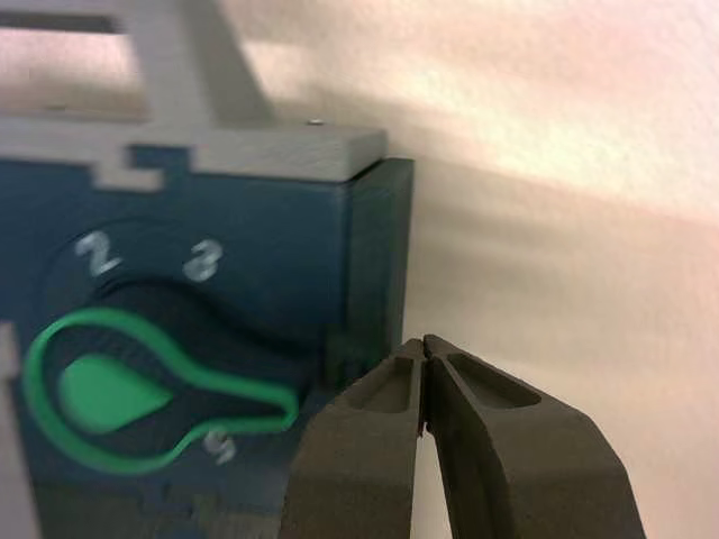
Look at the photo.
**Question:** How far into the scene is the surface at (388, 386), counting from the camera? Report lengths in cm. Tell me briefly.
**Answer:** About 9.8 cm.

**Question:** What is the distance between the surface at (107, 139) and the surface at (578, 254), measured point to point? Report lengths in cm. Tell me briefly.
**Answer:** About 16.9 cm.

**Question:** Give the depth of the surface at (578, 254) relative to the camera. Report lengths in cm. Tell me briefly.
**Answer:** Close to 19.0 cm.

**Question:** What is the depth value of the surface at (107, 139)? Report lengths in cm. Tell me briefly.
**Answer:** 12.2 cm, roughly.

